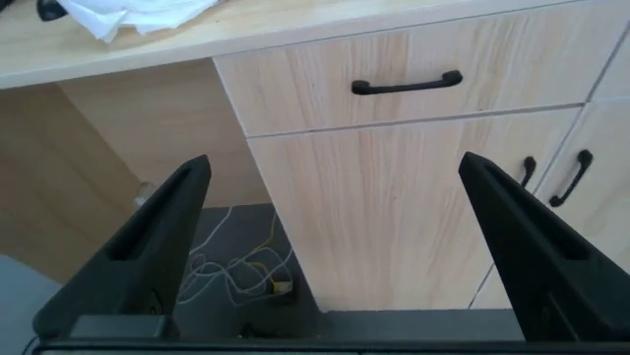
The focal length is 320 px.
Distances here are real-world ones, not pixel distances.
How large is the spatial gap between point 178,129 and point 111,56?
75.4 cm

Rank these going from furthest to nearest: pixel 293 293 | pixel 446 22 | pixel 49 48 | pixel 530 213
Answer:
pixel 293 293, pixel 49 48, pixel 446 22, pixel 530 213

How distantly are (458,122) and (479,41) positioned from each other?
119mm

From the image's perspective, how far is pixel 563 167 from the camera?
51.6 centimetres

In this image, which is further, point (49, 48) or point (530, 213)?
point (49, 48)

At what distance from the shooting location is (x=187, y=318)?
3.865ft

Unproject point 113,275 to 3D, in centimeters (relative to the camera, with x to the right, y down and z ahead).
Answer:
(-4.4, 2.2, 7.0)

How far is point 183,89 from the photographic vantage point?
3.159ft

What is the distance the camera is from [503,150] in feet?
1.569

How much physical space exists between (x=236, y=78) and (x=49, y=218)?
948 millimetres

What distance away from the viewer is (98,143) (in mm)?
1129

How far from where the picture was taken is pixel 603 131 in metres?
0.451

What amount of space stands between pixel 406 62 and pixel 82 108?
111.2cm

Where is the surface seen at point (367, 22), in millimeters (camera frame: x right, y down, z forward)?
(55, -161, 330)

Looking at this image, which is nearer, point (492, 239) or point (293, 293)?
point (492, 239)

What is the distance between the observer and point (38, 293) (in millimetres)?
1046

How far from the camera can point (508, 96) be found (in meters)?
0.394

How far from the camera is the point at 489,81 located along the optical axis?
37.6 centimetres

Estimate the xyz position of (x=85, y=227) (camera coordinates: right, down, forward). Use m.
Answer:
(-0.771, 0.170, 1.063)

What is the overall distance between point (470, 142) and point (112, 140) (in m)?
1.187

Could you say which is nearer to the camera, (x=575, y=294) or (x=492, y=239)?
(x=575, y=294)

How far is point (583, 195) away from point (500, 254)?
2.172 feet

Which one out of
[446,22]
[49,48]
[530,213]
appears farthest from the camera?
[49,48]
